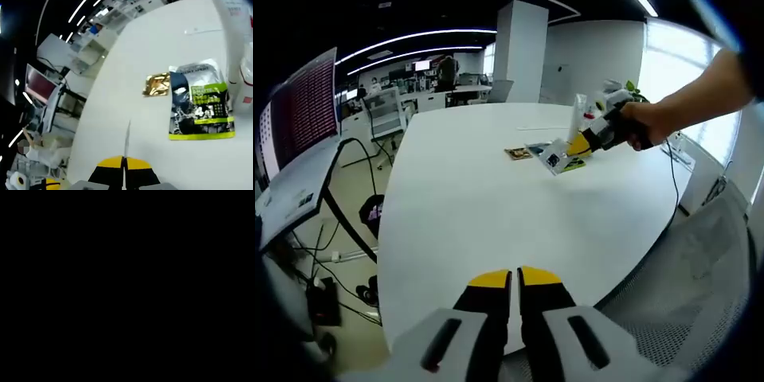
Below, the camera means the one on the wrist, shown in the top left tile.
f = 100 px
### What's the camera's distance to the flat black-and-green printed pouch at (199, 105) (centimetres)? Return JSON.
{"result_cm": 14.5}

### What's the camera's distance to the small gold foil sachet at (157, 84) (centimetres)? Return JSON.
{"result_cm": 24.0}

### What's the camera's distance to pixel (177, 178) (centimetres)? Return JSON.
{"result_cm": 11.0}

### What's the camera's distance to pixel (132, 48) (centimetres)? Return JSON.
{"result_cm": 42.9}

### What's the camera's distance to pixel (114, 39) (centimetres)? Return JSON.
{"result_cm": 231.2}

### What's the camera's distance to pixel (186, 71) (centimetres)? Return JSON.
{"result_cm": 19.6}

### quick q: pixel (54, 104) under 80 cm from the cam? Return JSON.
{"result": true}

